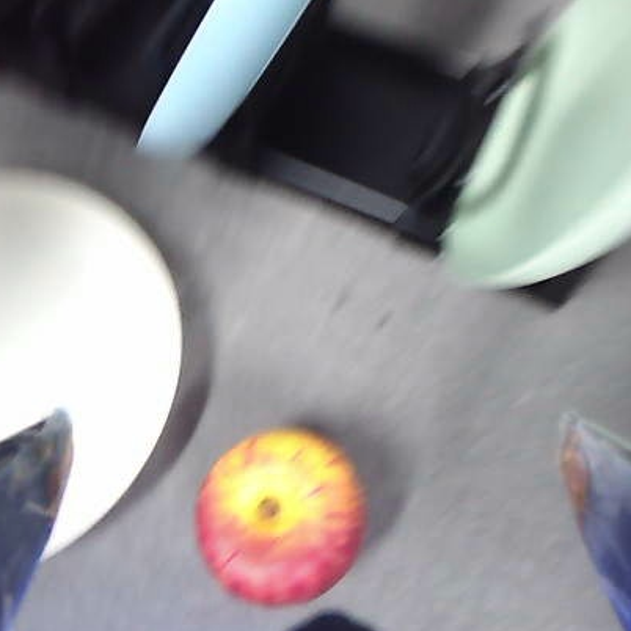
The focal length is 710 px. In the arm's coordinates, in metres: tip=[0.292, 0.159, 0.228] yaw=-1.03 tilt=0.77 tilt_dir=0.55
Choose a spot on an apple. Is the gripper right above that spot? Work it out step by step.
Apple: at (280, 515)
Where the gripper would land: (318, 516)
Offset right in the image ~ -0.016 m
Offset up in the image ~ 0.001 m
Image right, in the arm's axes = (cos(yaw), sin(yaw)) = (cos(-1.03), sin(-1.03)) = (0.515, -0.857)
Image up, in the arm's axes = (-sin(yaw), cos(yaw)) = (0.857, 0.515)
Move = offset right * image right + offset up * image up = -0.016 * (0.515, -0.857) + 0.001 * (0.857, 0.515) = (-0.007, 0.014) m
Target = tip + move = (0.292, 0.159) + (-0.007, 0.014) = (0.285, 0.173) m
Length of the move = sqrt((-0.007)**2 + 0.014**2) = 0.016 m
Lined up (within 0.02 m)? 0.016 < 0.02, so yes
